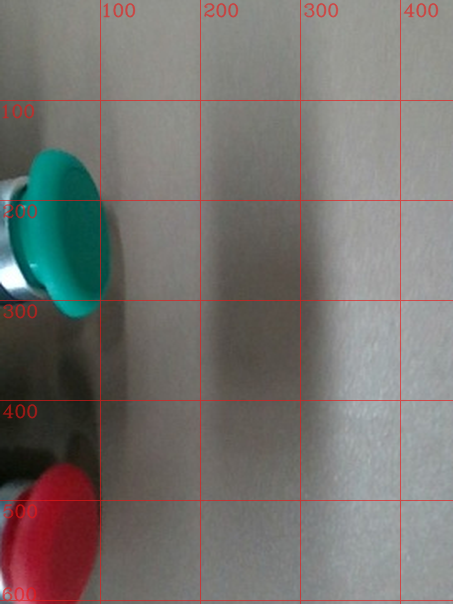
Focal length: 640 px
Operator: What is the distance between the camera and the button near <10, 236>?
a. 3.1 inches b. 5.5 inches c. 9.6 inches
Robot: b.
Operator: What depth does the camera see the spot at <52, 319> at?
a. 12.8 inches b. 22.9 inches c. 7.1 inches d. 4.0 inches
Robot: c.
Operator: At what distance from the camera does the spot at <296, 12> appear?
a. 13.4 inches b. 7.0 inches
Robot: b.
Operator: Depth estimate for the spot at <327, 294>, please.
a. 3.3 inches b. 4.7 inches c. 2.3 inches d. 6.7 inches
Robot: d.
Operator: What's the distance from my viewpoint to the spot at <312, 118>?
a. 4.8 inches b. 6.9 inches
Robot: b.
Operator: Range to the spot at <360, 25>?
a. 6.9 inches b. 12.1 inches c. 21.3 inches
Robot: a.
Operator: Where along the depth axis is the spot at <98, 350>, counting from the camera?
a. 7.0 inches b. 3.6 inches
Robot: a.
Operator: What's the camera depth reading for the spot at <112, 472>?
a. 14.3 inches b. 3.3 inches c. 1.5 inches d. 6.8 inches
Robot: d.
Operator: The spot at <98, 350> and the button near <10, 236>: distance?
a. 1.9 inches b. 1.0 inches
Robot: a.
